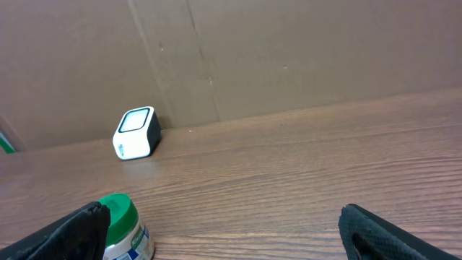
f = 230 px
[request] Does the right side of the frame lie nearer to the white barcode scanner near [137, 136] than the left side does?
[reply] No.
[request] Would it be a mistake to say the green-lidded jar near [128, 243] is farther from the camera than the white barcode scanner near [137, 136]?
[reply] Yes.
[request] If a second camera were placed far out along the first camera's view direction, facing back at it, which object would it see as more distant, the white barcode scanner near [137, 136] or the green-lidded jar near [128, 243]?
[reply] The green-lidded jar.
